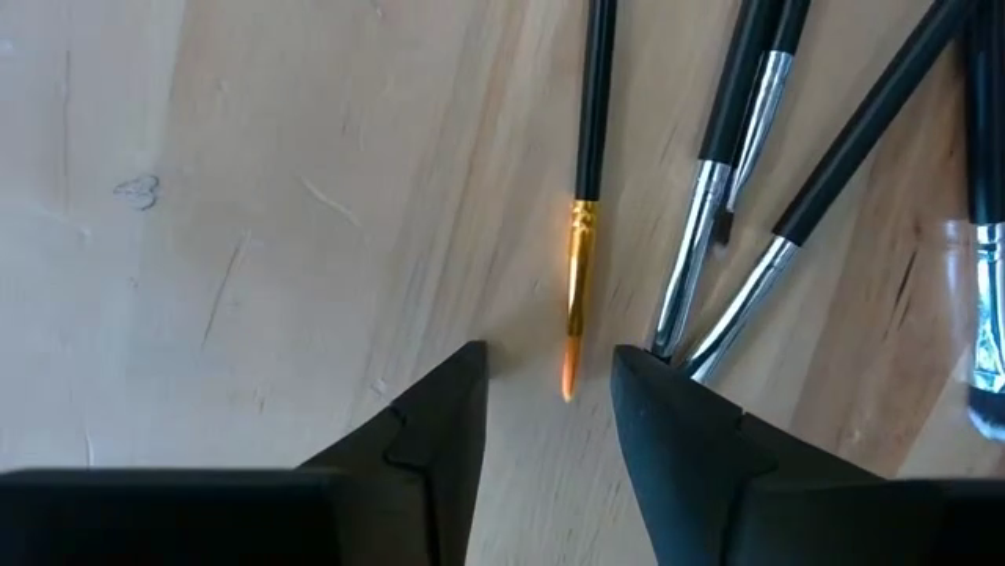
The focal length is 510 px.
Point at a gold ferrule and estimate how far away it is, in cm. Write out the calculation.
Location: (584, 209)
Opposite edges: (573, 336), (585, 201)
Size in the image = sqrt((585 - 573)**2 + (336 - 201)**2) = 136 px
Physical size ~ 2.7 cm
Distance = focal length * physical size / size in the image = 510 * 2.7 / 136 = 10.1 cm
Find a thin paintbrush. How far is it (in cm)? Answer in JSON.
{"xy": [908, 71], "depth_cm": 9.5}
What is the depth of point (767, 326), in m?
0.110
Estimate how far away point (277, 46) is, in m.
0.089
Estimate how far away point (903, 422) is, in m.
0.119
